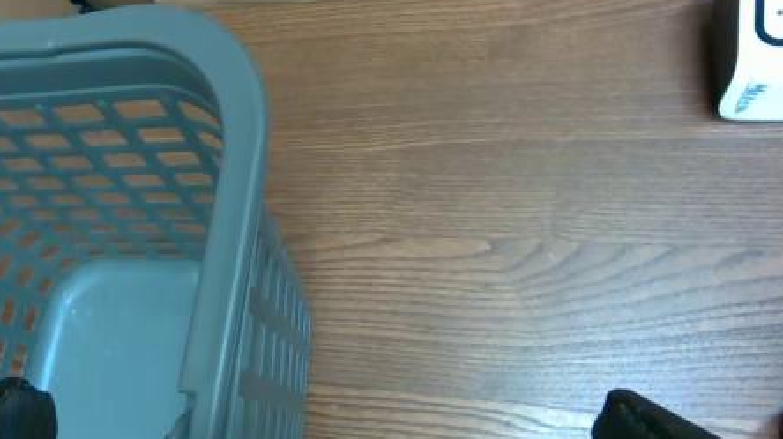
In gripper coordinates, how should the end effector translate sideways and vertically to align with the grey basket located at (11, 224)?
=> left: 224 millimeters / down: 121 millimeters
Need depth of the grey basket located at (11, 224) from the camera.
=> 418 millimeters
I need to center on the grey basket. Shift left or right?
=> left
